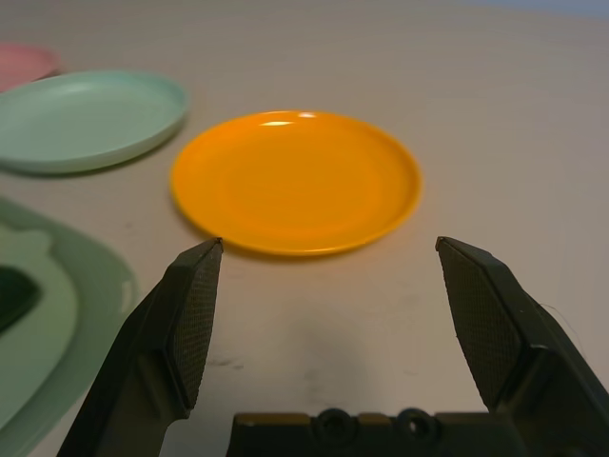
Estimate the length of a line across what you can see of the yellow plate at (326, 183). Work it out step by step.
Actual span ≈ 18.9 cm
Endpoints: (172, 183), (421, 183)
Span in the image = 421 − 172 = 249 px
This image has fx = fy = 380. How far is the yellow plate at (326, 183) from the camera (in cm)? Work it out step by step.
Depth = focal length × actual span / span in the image = 380 × 18.9 / 249 = 28.8 cm
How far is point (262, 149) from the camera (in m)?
0.336
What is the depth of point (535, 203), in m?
0.293
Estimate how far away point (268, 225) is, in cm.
27.0
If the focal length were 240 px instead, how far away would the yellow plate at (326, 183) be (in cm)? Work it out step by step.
Depth = focal length × actual span / span in the image = 240 × 18.9 / 249 = 18.2 cm
